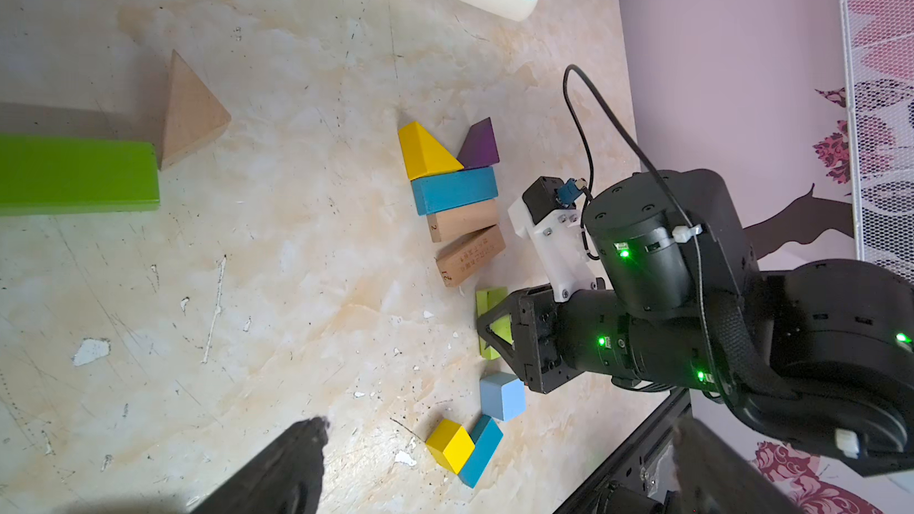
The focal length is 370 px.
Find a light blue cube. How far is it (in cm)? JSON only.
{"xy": [500, 387], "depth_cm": 33.7}
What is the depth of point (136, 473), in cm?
19.1
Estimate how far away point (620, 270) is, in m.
0.21
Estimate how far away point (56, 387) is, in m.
0.17
